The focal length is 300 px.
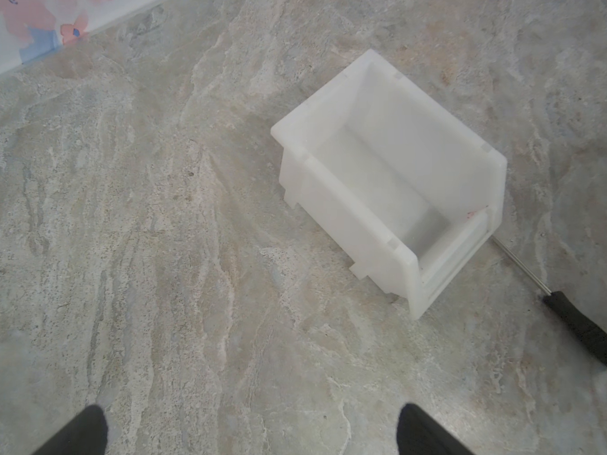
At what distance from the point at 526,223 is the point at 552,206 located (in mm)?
33

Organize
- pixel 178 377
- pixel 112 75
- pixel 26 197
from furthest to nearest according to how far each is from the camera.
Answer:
pixel 112 75 > pixel 26 197 > pixel 178 377

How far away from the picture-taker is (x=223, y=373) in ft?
0.79

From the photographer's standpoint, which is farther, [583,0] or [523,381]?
[583,0]

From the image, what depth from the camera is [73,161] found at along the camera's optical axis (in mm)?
276

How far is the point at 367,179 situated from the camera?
314 mm

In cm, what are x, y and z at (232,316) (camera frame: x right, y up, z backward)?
(-6.4, -7.4, -25.6)

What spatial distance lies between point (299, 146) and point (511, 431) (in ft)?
0.89

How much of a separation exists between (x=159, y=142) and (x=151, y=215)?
0.252 feet

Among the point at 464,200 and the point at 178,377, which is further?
the point at 464,200

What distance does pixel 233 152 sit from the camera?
30.6cm

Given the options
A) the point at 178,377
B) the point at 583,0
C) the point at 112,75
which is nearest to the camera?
the point at 178,377

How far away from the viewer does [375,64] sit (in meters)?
0.27

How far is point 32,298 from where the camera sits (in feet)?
0.76

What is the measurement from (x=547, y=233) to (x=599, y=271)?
51 mm

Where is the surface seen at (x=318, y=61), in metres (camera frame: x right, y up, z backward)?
(0.013, 0.174, -0.357)

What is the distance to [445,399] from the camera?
0.27m

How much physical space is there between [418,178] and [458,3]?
24.1cm

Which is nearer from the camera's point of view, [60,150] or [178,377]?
[178,377]

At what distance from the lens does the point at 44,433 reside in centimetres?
20.2

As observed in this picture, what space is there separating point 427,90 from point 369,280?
0.698 ft

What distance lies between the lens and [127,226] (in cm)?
26.5

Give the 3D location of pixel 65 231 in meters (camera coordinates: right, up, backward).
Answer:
(-0.225, -0.003, -0.253)
